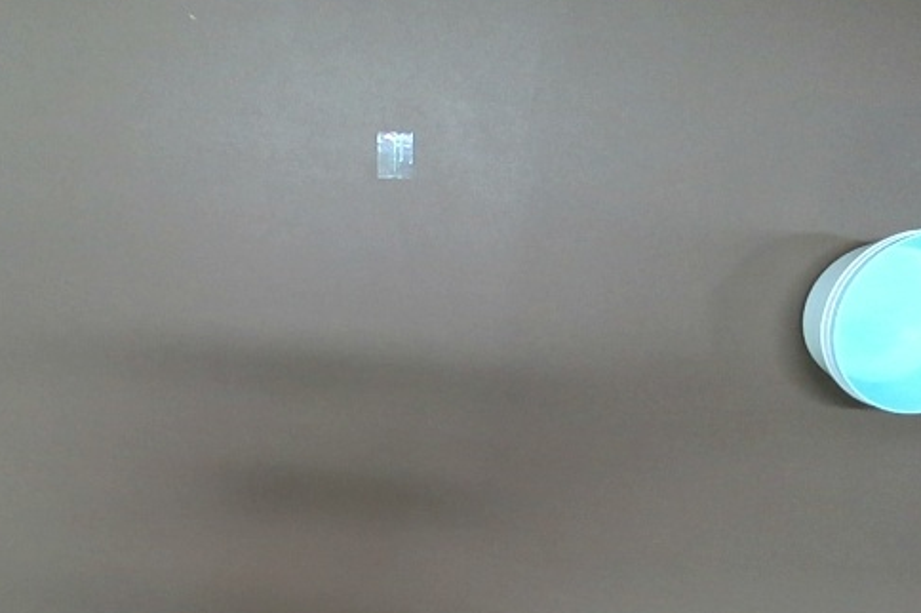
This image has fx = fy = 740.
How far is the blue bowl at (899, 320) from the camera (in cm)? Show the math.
True size ≈ 11.2 cm
Opposite edges: (879, 240), (879, 408)
Apparent size = 408 − 240 = 168 px
Depth = focal length × true size ÷ apparent size = 740 × 11.2 ÷ 168 = 49.3 cm
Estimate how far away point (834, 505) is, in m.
0.548
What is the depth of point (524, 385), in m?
0.534
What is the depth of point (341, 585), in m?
0.570
